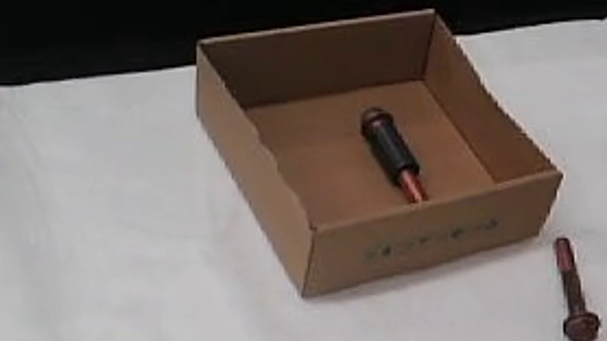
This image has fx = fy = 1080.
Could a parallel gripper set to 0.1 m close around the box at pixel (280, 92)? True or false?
False.
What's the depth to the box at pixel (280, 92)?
Roughly 64.9 cm.
